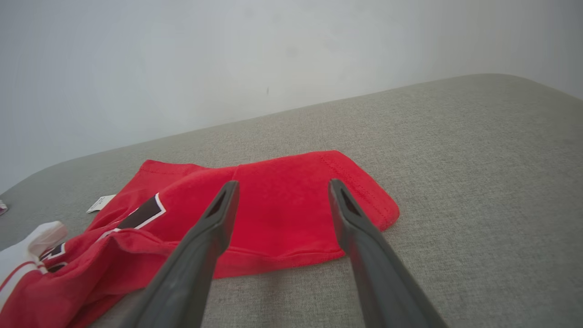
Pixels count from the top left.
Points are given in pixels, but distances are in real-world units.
> Please compute the straight-line distance between pixel column 105, row 209 and pixel column 482, row 176.
Approximately 353 mm.
> Would you say pixel column 513, row 313 lies more than 300 mm from where the camera is?
No.
> What's the depth to pixel column 482, row 176?
About 176 mm.
> From the camera's point of view, which is nearer: pixel column 105, row 209 or pixel column 194, row 175?
Pixel column 194, row 175 is closest.
